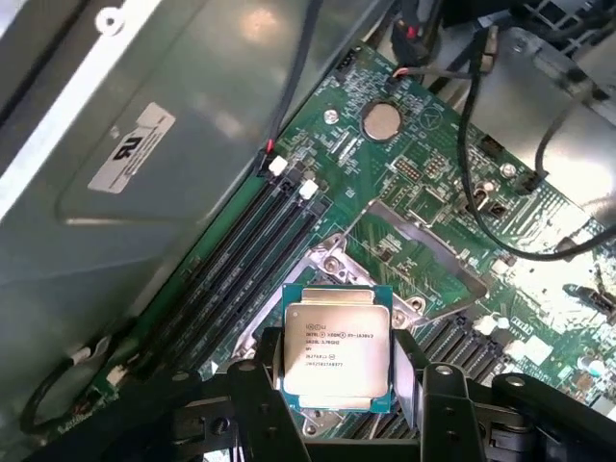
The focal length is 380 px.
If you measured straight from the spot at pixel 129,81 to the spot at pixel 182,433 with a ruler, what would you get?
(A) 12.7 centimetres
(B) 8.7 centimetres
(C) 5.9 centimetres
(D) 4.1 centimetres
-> (B) 8.7 centimetres
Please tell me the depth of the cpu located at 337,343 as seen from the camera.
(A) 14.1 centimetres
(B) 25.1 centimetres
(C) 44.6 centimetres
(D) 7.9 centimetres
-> (A) 14.1 centimetres
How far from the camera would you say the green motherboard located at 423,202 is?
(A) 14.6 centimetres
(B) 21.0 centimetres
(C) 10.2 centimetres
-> (B) 21.0 centimetres
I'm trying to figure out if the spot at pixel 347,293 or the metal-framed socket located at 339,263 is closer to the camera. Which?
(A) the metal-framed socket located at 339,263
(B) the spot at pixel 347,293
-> (B) the spot at pixel 347,293
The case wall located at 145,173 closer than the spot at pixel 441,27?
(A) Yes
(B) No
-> (A) Yes
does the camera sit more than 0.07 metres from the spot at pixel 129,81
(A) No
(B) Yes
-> (B) Yes
